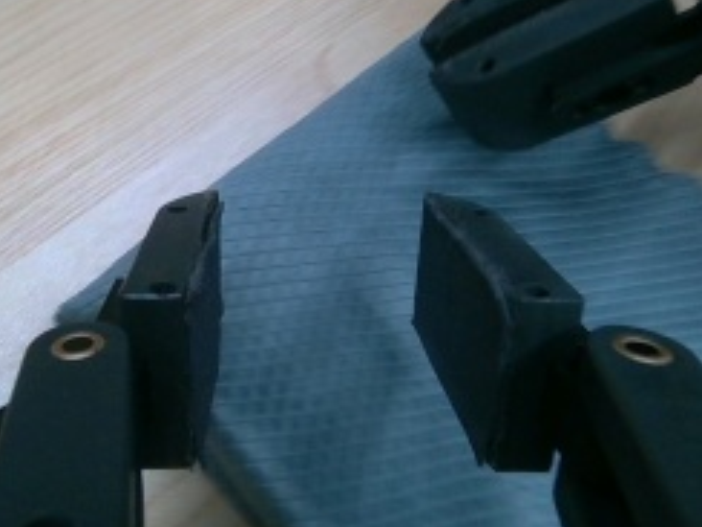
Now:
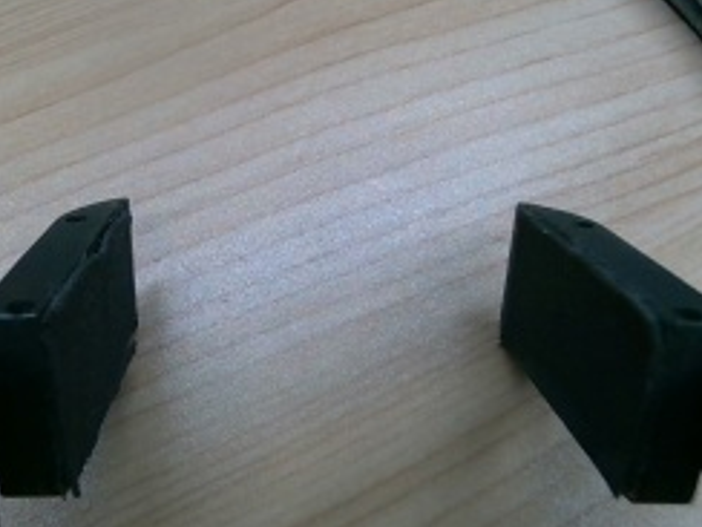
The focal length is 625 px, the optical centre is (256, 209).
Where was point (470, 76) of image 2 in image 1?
out of view
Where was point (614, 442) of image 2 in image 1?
on the gripper
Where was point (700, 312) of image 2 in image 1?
on the gripper
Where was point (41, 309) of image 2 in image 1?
on the gripper
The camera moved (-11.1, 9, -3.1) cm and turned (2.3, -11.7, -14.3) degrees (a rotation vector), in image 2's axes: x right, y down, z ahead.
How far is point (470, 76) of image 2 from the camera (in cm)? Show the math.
In image 1: out of view, so can't triangulate
Depth ≈ 13.4 cm
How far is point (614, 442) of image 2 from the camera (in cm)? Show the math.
In image 1: it moves with the camera, so can't triangulate
Depth ≈ 6.8 cm
